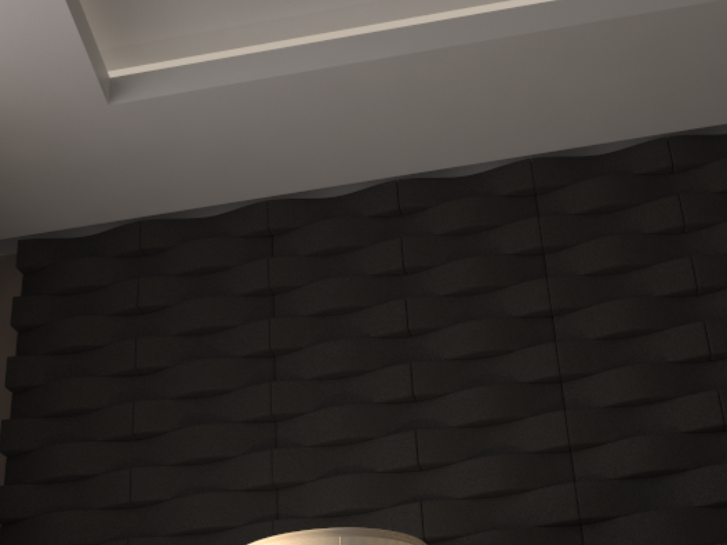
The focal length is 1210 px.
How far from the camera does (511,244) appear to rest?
345cm

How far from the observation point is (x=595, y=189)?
3452 mm

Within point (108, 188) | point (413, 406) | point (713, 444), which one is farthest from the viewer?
point (108, 188)

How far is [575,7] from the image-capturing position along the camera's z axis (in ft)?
10.1

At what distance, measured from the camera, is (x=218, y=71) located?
324cm

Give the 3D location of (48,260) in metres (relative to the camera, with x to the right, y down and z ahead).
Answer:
(-0.96, -0.04, 3.78)

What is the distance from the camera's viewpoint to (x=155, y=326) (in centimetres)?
361

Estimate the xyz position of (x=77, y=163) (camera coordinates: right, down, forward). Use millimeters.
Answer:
(-805, -307, 3489)

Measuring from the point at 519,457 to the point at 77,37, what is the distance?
1529 millimetres

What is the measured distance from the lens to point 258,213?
3671mm

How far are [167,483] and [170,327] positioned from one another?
18.8 inches

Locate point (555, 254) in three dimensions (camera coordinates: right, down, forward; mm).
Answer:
(546, -51, 3429)

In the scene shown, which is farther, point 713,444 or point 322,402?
point 322,402

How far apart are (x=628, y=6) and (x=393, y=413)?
123cm

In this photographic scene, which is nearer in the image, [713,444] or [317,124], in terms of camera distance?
[713,444]

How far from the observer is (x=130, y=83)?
3.28 meters

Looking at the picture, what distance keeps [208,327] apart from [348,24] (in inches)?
37.5

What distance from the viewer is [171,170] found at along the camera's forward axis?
11.6ft

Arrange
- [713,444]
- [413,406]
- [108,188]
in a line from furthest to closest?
1. [108,188]
2. [413,406]
3. [713,444]

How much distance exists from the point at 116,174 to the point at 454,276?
1017mm

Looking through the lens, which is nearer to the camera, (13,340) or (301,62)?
(301,62)

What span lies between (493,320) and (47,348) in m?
1.32

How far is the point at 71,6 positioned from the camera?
295 centimetres
